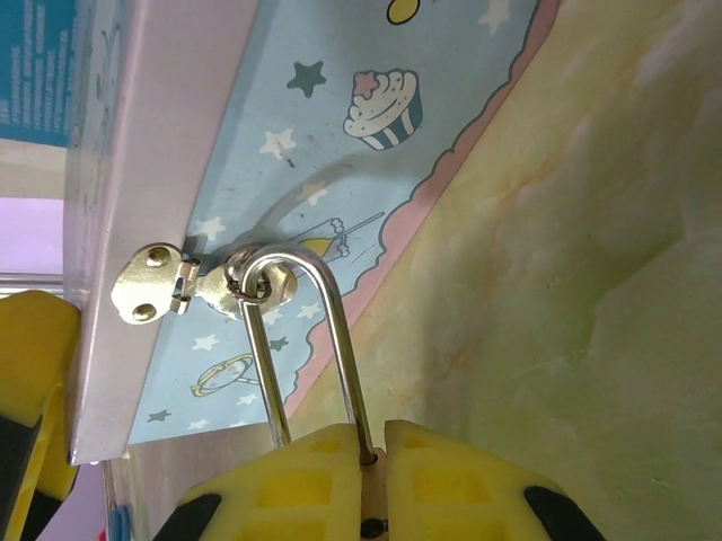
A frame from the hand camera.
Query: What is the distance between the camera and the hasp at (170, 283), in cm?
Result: 9.1cm
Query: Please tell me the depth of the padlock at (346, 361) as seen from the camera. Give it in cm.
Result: 8.9cm
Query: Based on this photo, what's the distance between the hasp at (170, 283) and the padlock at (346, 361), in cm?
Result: 4.0cm
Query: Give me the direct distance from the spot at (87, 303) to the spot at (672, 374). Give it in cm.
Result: 11.4cm
